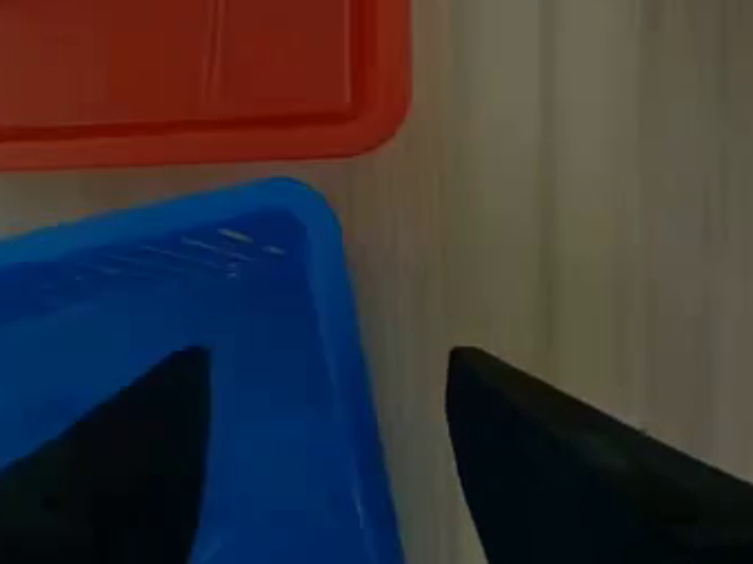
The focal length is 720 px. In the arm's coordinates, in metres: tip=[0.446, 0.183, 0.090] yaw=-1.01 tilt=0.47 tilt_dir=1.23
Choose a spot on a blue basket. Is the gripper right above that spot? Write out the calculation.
Blue basket: pixel (7, 387)
Going straight down, the gripper lands at: (412, 335)
Error right in the picture ≈ -0.108 m
Error up in the picture ≈ -0.014 m
Picture right, in the arm's axes = (cos(yaw), sin(yaw)) = (cos(-1.01), sin(-1.01)) = (0.532, -0.847)
Picture up, in the arm's axes = (-sin(yaw), cos(yaw)) = (0.847, 0.532)
Move = error right × picture right + error up × picture up = -0.108 × (0.532, -0.847) + (-0.014) × (0.847, 0.532) = (-0.069, 0.084) m
Goal = tip + move = (0.446, 0.183) + (-0.069, 0.084) = (0.377, 0.267) m
Distance to move = √((-0.069)² + 0.084²) = 0.109 m
Lined up (within 0.02 m)? 0.109 ≥ 0.02, so no
